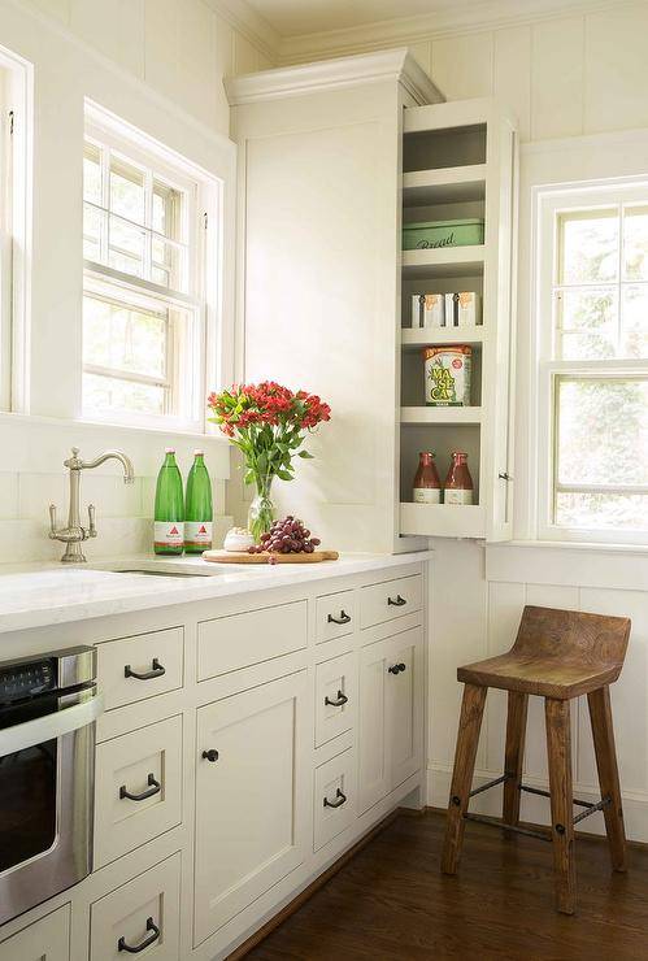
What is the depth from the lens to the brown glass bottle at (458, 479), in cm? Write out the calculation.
Opposite edges: (458, 451), (458, 505)
Actual size across the line of sight ≈ 18.3 cm
Size in the image = 505 − 451 = 54 px
Focal length ≈ 950 px
Depth = focal length × actual size / size in the image = 950 × 18.3 / 54 = 321.9 cm
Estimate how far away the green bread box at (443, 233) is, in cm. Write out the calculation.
Opposite edges: (402, 238), (484, 232)
Actual size across the line of sight ≈ 28.1 cm
Size in the image = √((484 − 402)² + (238 − 232)²) = 82 px
Depth = focal length × actual size / size in the image = 950 × 28.1 / 82 = 325.5 cm
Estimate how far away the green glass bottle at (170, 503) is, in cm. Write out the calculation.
Opposite edges: (170, 450), (168, 555)
Actual size across the line of sight ≈ 32.3 cm
Size in the image = √((170 − 168)² + (555 − 450)²) = 105 px
Depth = focal length × actual size / size in the image = 950 × 32.3 / 105 = 292.2 cm
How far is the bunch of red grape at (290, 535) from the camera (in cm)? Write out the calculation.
Opposite edges: (254, 546), (319, 546)
Actual size across the line of sight ≈ 19.3 cm
Size in the image = 319 − 254 = 65 px
Depth = focal length × actual size / size in the image = 950 × 19.3 / 65 = 282.1 cm
